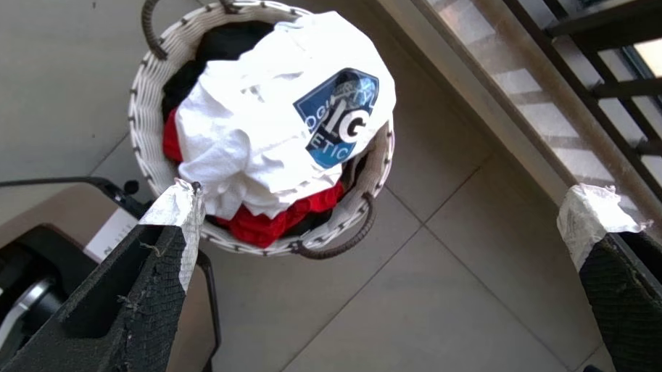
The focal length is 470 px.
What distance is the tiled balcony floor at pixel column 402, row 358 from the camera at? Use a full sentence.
The depth at the tiled balcony floor at pixel column 402, row 358 is 121.6 centimeters.
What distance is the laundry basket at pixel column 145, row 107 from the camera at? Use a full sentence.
The depth at the laundry basket at pixel column 145, row 107 is 71.9 centimeters.
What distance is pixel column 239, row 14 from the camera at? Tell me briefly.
The depth at pixel column 239, row 14 is 70.5 centimeters.
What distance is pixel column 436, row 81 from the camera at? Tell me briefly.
The depth at pixel column 436, row 81 is 109.5 centimeters.
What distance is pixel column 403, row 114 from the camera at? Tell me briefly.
The depth at pixel column 403, row 114 is 110.8 centimeters.
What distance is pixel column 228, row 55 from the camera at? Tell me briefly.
The depth at pixel column 228, row 55 is 72.1 centimeters.
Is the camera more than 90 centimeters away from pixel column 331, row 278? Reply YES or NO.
YES.
